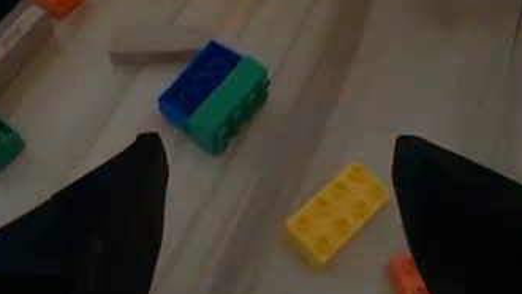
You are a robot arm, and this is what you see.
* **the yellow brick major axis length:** 6.6 cm
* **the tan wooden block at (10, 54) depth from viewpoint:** 37.2 cm
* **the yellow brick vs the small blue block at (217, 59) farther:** the small blue block
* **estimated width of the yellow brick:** 3.2 cm
